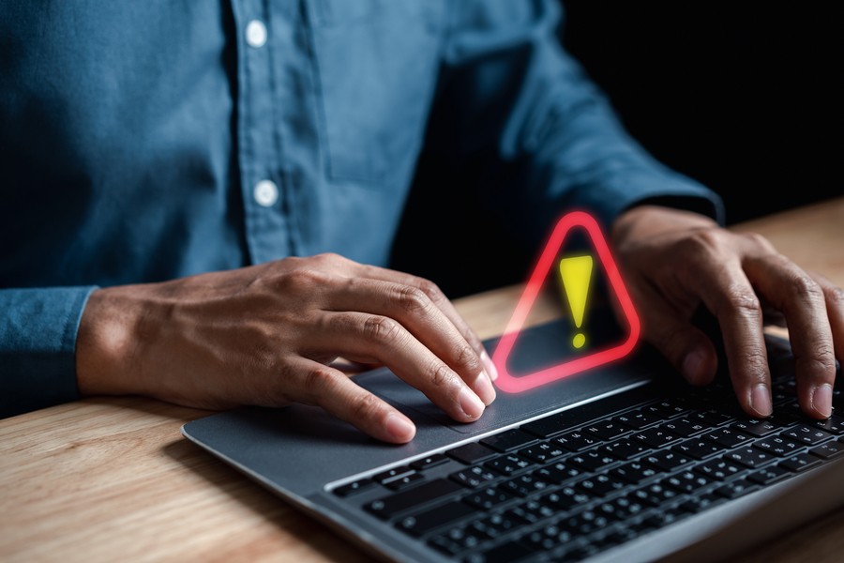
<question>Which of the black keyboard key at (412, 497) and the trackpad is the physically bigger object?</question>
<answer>trackpad</answer>
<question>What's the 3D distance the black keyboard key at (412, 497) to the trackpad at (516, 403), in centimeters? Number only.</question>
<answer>9.4</answer>
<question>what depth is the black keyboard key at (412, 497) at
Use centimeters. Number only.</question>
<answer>45.0</answer>
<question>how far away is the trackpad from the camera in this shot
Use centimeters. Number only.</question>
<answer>52.9</answer>
